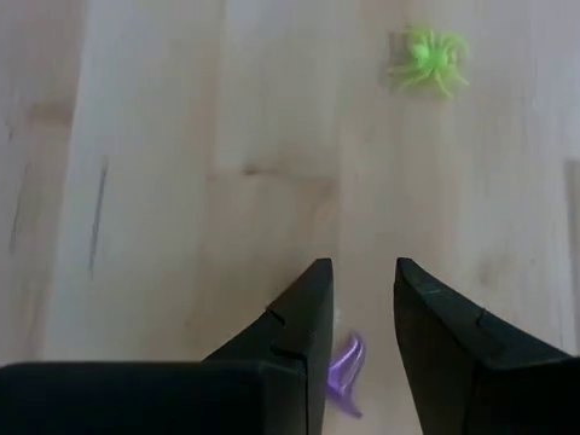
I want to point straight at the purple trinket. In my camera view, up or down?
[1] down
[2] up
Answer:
1
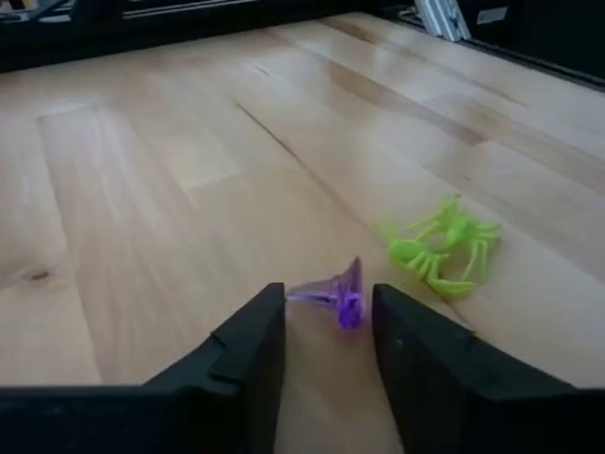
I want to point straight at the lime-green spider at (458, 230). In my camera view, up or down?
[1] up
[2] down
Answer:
1
